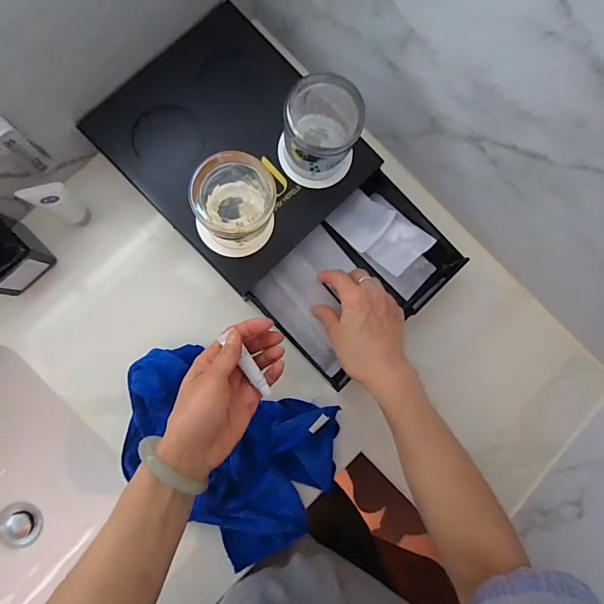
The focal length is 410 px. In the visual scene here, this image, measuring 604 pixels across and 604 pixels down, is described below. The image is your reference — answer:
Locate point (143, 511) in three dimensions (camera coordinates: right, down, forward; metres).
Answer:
(-0.125, 0.165, 0.320)

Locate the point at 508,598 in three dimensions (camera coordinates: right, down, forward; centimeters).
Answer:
(15.3, 22.0, 30.1)

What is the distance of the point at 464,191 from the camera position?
49.5cm

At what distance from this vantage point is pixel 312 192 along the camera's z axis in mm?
464

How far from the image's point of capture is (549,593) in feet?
0.974

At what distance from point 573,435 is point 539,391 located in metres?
0.070

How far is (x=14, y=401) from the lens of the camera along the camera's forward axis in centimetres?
56.9

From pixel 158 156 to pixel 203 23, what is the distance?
0.521 feet

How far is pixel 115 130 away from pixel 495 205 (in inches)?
17.14

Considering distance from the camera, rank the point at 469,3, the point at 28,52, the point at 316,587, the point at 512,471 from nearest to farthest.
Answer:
the point at 469,3, the point at 28,52, the point at 316,587, the point at 512,471

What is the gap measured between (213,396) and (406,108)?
1.219 feet

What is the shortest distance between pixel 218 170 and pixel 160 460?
25.6 centimetres

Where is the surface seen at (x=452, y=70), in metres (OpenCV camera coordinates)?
(0.136, -0.210, 0.367)

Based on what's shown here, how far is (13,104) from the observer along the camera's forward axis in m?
0.372

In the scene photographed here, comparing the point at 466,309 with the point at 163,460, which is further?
the point at 466,309

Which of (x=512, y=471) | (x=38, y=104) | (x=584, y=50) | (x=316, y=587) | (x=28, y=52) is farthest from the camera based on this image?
(x=512, y=471)

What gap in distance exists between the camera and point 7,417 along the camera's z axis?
57.1cm

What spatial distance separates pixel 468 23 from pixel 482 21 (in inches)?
0.48

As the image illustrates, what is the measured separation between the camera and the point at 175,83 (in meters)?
0.459

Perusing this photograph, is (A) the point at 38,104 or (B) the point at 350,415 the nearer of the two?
(A) the point at 38,104

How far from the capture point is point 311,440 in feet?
1.570

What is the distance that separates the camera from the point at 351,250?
19.71 inches

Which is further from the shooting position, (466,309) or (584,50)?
(466,309)
